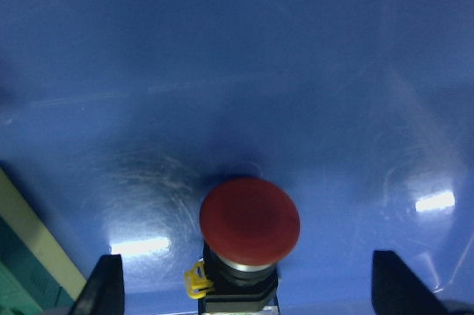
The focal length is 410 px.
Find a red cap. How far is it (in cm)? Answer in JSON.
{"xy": [250, 220], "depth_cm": 14.6}
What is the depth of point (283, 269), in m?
0.207
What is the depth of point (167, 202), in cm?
17.3
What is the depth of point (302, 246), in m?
0.196
